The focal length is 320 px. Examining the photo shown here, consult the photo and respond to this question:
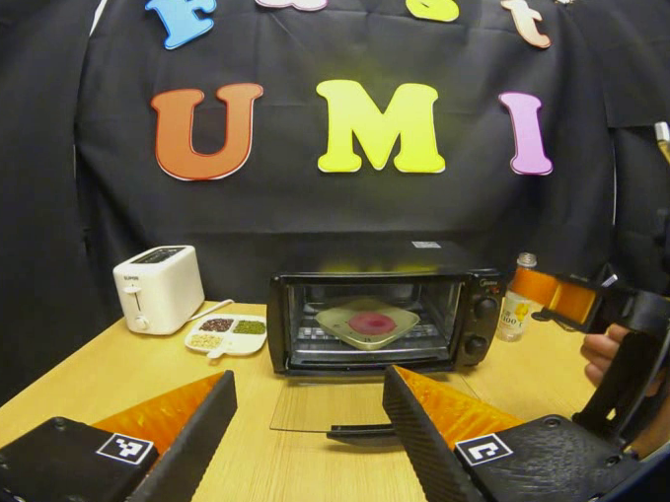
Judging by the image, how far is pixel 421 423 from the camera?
0.300ft

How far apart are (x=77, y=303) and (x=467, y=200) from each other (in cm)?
105.3

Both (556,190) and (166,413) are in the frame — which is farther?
(556,190)

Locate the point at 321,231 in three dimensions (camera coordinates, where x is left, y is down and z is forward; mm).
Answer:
(32, -52, 735)

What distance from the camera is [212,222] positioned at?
0.716 meters

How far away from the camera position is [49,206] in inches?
20.61

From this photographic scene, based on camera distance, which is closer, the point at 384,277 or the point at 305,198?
the point at 384,277

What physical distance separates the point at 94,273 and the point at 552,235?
1292mm

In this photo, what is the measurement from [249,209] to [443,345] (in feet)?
1.756

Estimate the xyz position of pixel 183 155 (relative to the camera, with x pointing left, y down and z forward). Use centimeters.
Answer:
(37.1, -26.6, 67.7)

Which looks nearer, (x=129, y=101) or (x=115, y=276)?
(x=115, y=276)

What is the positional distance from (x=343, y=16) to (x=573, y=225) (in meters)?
0.951

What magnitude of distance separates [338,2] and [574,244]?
41.78 inches

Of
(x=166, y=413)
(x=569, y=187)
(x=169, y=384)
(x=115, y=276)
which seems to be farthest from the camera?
(x=569, y=187)

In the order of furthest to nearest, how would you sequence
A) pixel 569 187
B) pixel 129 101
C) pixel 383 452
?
1. pixel 569 187
2. pixel 129 101
3. pixel 383 452

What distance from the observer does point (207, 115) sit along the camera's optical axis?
66.9 cm

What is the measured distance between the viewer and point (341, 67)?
0.676 meters

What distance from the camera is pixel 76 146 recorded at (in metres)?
0.581

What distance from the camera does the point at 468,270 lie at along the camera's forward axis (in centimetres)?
38.7

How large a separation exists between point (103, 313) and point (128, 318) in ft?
1.150

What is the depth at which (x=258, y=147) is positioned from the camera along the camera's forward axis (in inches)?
27.34

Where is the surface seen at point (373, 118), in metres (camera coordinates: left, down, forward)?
(-0.097, -0.360, 0.696)

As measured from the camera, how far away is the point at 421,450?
0.278 feet
